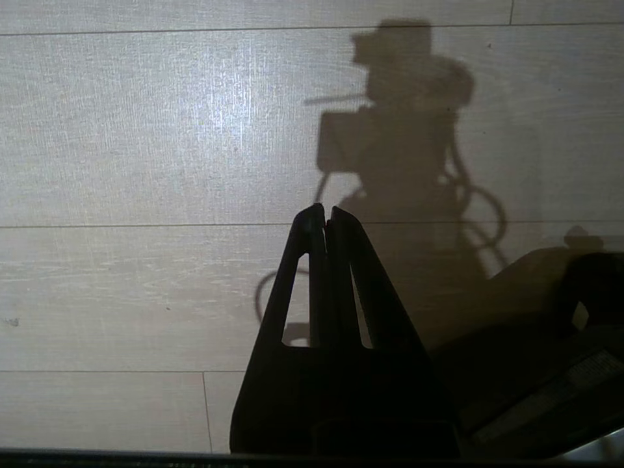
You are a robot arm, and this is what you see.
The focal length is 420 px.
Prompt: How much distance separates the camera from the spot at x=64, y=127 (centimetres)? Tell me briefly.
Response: The camera is separated from the spot at x=64, y=127 by 42.1 centimetres.

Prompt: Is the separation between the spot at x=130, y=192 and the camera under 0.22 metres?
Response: no

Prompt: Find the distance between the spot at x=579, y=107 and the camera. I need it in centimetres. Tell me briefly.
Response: Seen from the camera, the spot at x=579, y=107 lies at a depth of 43.7 centimetres.

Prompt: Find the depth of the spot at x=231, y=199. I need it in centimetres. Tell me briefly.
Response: In camera coordinates, the spot at x=231, y=199 has a depth of 45.4 centimetres.

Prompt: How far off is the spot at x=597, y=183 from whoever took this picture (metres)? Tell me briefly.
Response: Along the camera's viewing axis, the spot at x=597, y=183 is 0.464 metres out.

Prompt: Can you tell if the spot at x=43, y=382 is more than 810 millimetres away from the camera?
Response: no

